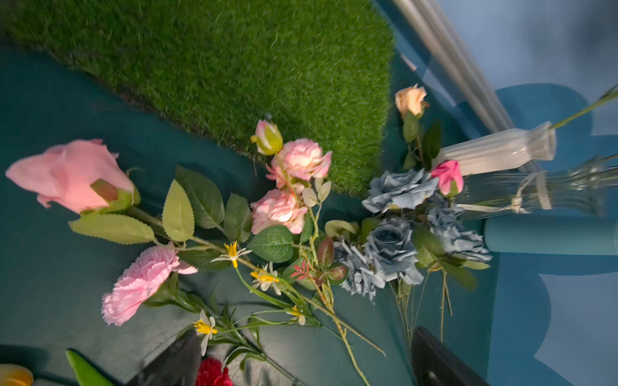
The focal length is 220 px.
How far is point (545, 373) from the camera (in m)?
0.54
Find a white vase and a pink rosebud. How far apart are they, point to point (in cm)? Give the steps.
White vase: at (500, 150), depth: about 32.9 cm
Pink rosebud: at (447, 172), depth: about 33.9 cm
Difference across the image: about 8.1 cm
Depth difference = 33.9 - 32.9 = 1.0 cm
Total distance = sqrt(difference across the image^2 + depth difference^2) = sqrt(8.1^2 + 1.0^2) = 8.2 cm
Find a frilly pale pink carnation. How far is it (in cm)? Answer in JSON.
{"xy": [142, 278], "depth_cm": 17.1}
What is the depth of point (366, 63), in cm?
33.5
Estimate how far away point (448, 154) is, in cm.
38.6
